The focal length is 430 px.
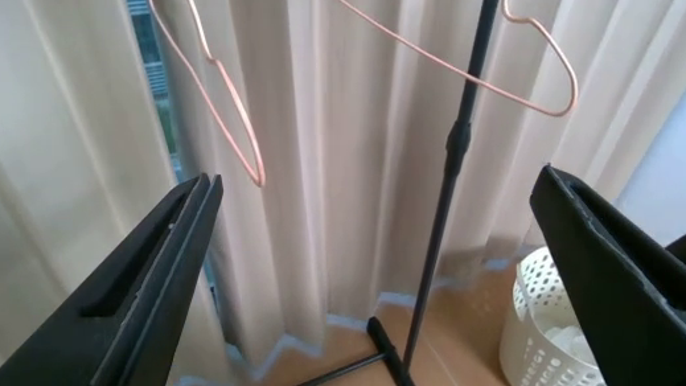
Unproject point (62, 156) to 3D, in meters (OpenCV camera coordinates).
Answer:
(-0.435, -0.057, 0.670)

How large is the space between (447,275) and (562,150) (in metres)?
0.533

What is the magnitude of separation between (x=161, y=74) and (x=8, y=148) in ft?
0.762

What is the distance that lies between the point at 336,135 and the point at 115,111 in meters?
0.419

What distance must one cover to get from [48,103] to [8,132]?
0.065 m

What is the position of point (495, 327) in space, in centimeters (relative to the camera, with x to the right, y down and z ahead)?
(48.6, 42.9, 137.0)

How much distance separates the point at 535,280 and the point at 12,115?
1.268 metres

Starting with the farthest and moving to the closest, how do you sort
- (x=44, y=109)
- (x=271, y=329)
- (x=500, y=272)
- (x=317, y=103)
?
1. (x=500, y=272)
2. (x=271, y=329)
3. (x=317, y=103)
4. (x=44, y=109)

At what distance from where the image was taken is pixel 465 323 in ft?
4.529

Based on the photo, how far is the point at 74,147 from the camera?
0.681m

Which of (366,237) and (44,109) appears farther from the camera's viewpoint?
(366,237)

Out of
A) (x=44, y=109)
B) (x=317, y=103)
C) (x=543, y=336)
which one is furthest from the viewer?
(x=543, y=336)

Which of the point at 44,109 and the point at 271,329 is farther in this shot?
the point at 271,329

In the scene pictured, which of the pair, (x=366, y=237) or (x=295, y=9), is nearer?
(x=295, y=9)

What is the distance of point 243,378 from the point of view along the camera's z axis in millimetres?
1223

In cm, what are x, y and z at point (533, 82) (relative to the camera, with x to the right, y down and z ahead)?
(42.6, -24.8, 97.1)

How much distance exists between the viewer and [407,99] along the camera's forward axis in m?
0.964

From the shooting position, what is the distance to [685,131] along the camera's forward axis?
1288 mm

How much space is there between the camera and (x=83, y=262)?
776mm

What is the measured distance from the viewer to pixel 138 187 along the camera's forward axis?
75.3 centimetres

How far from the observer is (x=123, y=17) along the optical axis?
558 millimetres

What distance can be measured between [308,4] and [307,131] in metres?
0.232

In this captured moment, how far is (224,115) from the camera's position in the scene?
725mm
